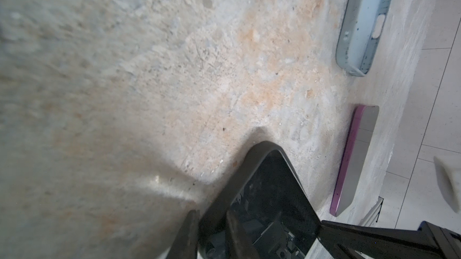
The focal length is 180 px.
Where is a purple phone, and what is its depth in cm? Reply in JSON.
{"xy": [366, 112], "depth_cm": 22.4}
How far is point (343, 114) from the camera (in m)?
0.206
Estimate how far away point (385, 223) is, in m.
0.549
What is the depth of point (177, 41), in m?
0.072
